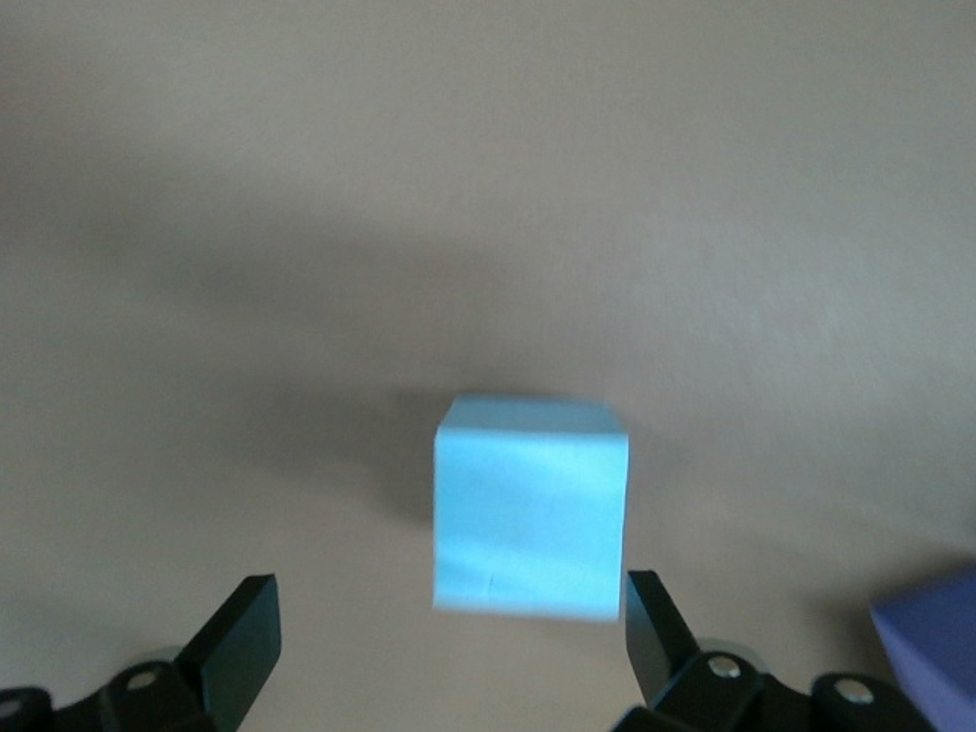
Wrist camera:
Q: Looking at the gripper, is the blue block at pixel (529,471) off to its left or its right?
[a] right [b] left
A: [a]
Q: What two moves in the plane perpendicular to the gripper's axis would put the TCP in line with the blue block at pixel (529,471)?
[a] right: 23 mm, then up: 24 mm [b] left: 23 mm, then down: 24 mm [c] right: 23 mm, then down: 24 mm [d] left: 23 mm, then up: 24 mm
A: [a]
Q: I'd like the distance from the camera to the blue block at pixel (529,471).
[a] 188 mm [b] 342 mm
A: [a]
